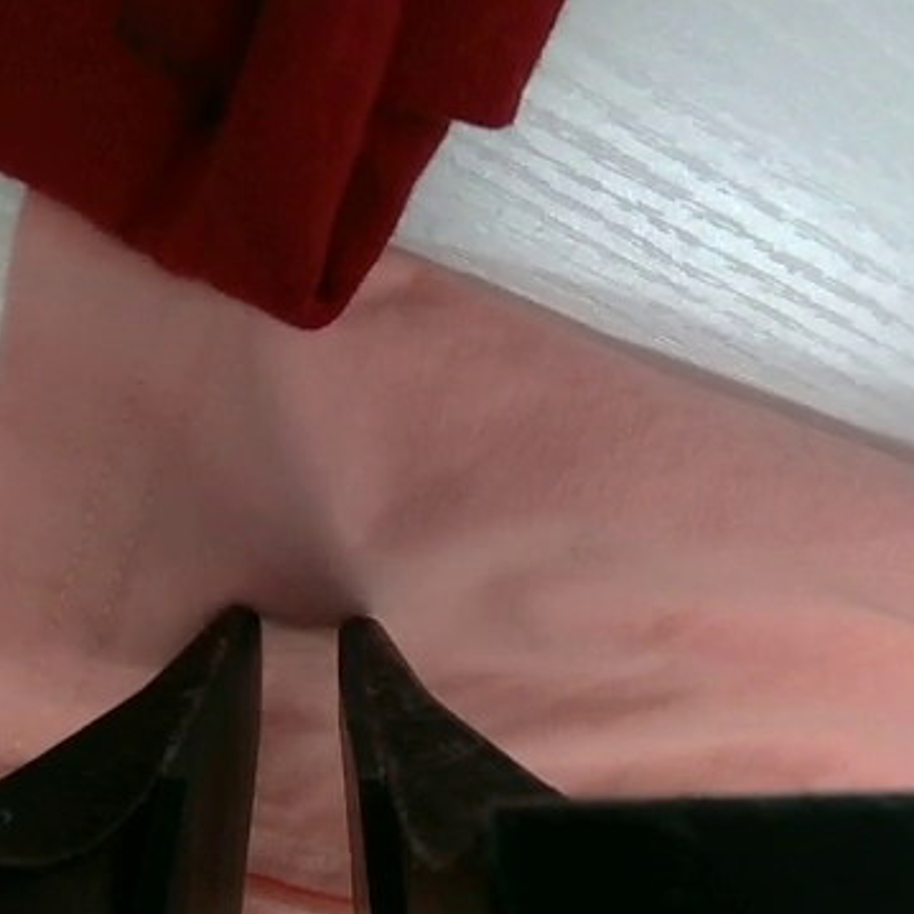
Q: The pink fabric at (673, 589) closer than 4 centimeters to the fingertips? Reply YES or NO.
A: NO
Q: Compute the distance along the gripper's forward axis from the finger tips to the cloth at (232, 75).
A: Roughly 1.1 centimeters.
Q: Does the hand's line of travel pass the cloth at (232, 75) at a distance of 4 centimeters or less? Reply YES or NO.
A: NO
